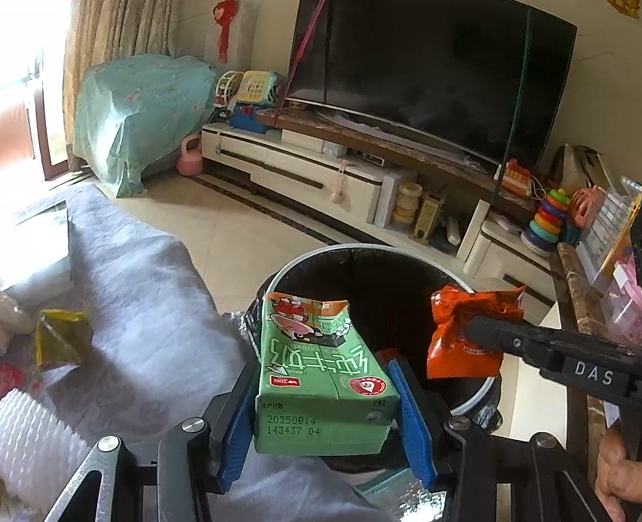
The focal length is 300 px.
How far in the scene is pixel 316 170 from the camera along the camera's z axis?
123.3 cm

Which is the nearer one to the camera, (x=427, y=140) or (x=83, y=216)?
(x=83, y=216)

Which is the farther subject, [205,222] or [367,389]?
[205,222]

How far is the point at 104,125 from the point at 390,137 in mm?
1559

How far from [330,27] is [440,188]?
0.890m

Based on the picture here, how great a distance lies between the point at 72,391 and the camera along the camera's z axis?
0.154 meters

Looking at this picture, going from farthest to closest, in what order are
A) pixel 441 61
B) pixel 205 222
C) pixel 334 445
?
1. pixel 205 222
2. pixel 441 61
3. pixel 334 445

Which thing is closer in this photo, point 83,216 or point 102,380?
point 102,380

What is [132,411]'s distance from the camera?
15.6 centimetres

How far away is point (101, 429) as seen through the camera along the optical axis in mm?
139

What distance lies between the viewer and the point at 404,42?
3.183 ft

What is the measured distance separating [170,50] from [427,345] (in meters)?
2.750

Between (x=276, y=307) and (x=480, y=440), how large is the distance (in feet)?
0.354

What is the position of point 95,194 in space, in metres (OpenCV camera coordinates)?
(-0.370, -0.119, 0.397)

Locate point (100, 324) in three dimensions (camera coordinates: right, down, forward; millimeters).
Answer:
(-190, 49, 210)

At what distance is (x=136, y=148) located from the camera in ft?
4.385

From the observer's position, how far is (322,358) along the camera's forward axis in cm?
11.3

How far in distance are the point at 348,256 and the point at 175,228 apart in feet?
3.726

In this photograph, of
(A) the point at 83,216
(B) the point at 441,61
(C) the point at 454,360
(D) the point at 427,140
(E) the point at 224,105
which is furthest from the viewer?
(E) the point at 224,105

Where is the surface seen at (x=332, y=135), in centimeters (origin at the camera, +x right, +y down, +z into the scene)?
(4.5, -50.1, 114.8)

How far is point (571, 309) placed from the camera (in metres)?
0.440

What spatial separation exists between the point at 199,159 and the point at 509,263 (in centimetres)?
165.0

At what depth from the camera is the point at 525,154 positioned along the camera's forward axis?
0.897 metres
